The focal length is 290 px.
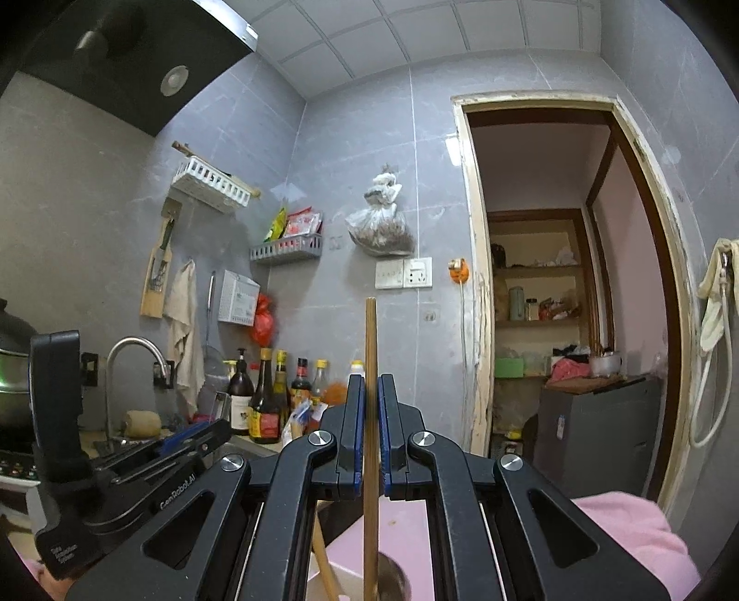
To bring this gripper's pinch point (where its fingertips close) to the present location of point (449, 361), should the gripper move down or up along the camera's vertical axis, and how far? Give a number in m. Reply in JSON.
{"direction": "down", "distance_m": 0.106}

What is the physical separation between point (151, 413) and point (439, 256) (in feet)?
3.02

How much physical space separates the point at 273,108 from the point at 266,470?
1431 mm

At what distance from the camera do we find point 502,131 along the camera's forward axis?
135.0 cm

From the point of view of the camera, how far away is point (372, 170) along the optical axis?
0.95 m

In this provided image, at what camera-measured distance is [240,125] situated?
874 mm

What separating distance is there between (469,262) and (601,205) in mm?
1463

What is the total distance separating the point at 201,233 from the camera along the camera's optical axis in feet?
2.54

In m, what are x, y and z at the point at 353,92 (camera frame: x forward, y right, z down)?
(1.105, -0.068, -1.064)

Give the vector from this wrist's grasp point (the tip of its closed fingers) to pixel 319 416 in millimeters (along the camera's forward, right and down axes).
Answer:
(573, -124, 247)

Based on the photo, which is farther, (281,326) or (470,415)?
(281,326)

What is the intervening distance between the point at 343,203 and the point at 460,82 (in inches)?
29.79

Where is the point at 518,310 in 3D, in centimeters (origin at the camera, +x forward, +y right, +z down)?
(182.9, 108.8, 1.3)

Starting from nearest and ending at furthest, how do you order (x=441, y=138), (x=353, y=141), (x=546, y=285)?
(x=441, y=138), (x=353, y=141), (x=546, y=285)

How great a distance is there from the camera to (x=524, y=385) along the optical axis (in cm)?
173.2

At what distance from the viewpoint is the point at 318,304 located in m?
0.94

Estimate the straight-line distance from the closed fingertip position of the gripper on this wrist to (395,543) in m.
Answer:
0.32

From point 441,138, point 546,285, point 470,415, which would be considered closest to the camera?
point 470,415

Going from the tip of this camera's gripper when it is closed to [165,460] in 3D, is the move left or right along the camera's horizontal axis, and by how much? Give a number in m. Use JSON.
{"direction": "left", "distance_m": 0.124}

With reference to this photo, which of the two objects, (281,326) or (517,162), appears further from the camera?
(517,162)

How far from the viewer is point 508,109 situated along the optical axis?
32.35 inches

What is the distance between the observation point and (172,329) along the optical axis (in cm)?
66.8

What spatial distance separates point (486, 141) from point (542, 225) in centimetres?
82.5

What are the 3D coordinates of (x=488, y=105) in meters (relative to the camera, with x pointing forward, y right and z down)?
(0.834, 0.483, -0.802)

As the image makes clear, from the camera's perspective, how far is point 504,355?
185.3 centimetres

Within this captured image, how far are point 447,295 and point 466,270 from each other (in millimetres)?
88

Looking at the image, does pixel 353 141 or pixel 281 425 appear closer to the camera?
pixel 281 425
